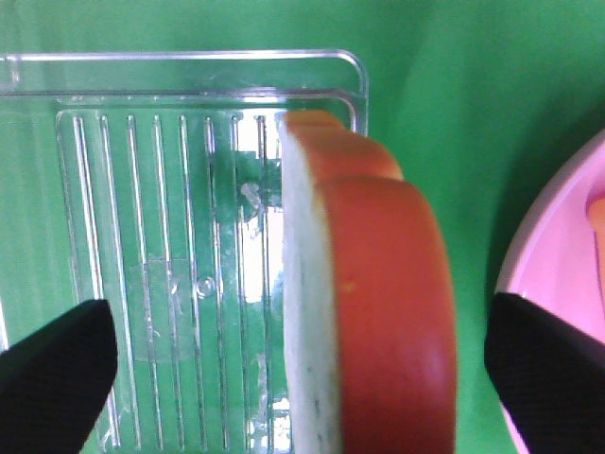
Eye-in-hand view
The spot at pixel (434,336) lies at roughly 7.0 centimeters from the camera.
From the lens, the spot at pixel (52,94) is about 19.6 centimeters away.
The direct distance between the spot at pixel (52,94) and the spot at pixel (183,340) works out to 12.2 centimeters.
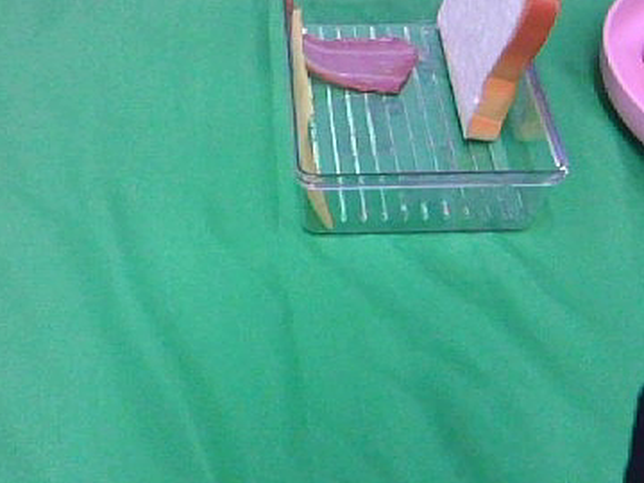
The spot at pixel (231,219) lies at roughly 46.0 centimeters from the camera.
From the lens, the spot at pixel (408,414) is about 39.8 centimeters away.
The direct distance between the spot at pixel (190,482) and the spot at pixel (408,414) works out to 10.0 centimeters.
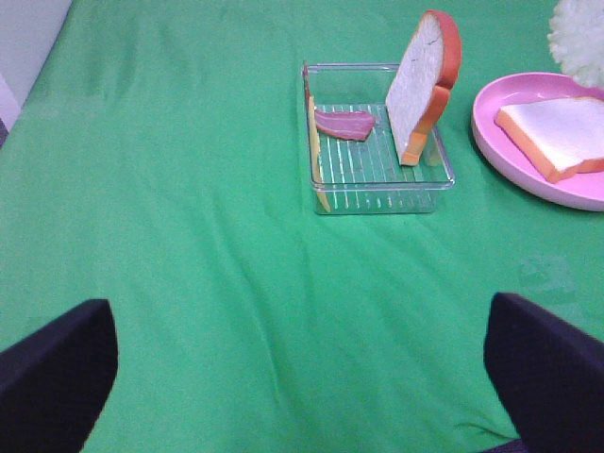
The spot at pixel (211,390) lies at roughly 34.6 centimeters from the camera.
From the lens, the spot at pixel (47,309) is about 38.3 centimeters away.
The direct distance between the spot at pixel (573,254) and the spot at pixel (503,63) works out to 31.4 centimeters.
